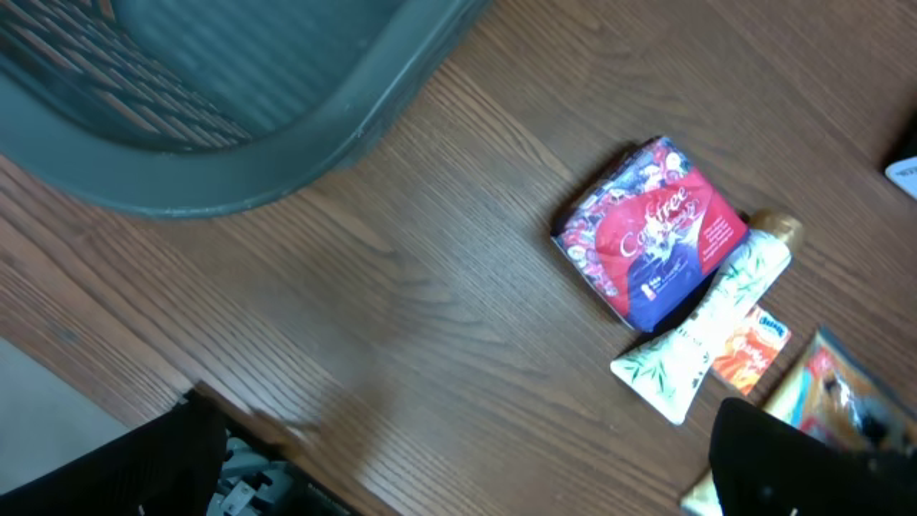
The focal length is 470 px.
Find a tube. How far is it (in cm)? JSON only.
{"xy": [664, 367], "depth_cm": 40.4}
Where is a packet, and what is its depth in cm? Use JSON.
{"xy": [651, 231], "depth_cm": 37.9}
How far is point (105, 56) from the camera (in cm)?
28.3
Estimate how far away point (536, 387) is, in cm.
43.5
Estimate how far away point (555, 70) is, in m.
0.427
